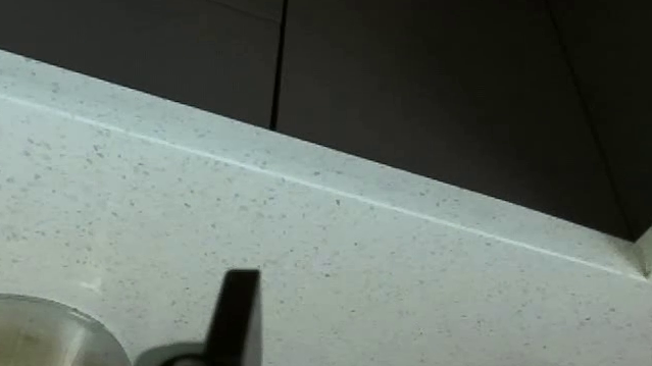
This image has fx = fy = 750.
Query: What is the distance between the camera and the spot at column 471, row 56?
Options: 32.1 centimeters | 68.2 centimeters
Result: 68.2 centimeters
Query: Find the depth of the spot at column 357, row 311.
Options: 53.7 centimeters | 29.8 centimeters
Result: 53.7 centimeters
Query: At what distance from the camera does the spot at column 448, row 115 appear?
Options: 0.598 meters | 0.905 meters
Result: 0.598 meters
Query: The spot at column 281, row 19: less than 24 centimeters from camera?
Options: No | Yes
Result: No
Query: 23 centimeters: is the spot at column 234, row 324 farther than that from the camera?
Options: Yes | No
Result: No
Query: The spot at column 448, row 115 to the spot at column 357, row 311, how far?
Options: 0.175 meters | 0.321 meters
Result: 0.175 meters
